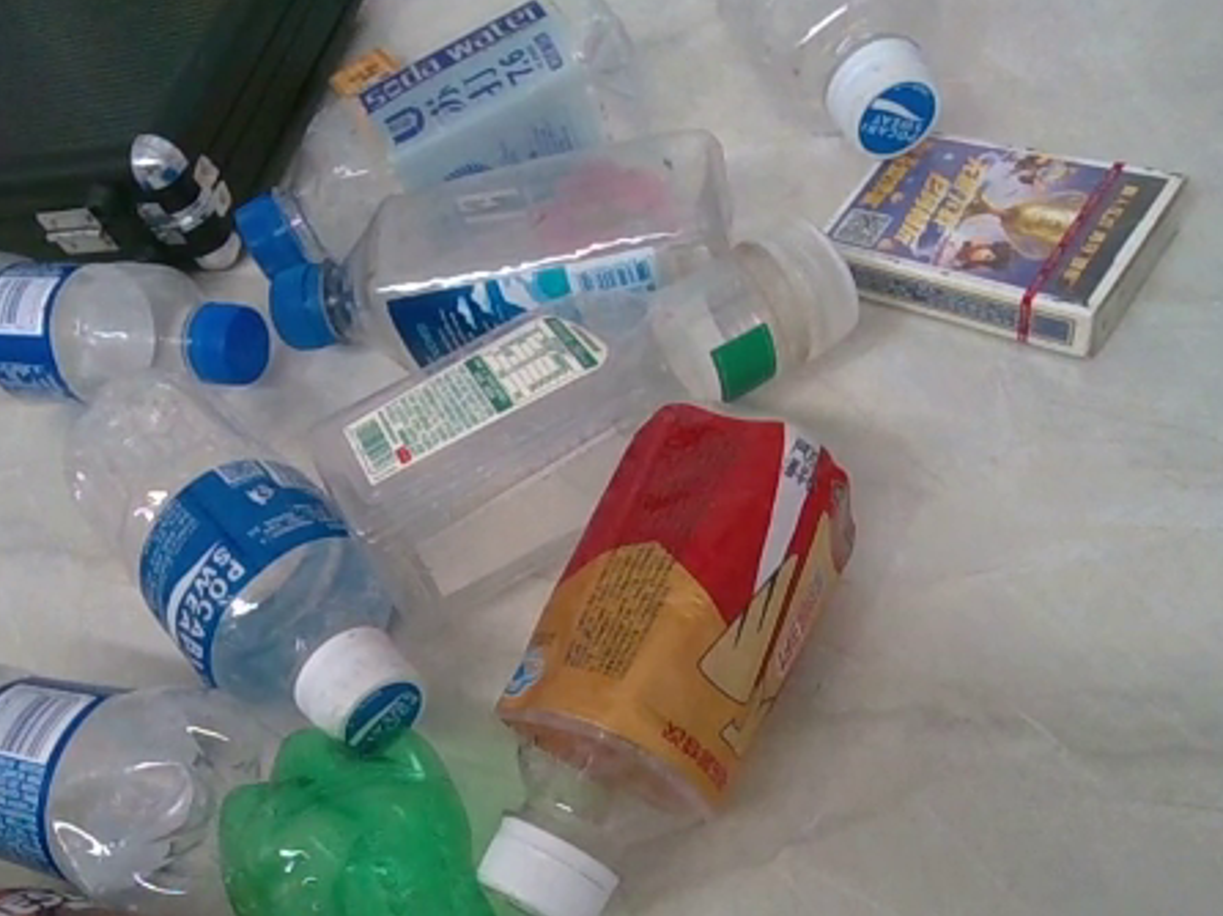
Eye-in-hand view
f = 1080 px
Rotating the image by a full turn, which half holds the small printed box near (1026, 245), right or left? Answer: right
To group a napkin with the small printed box near (1026, 245), which side of the photo, right or left, should it be placed on? Answer: right
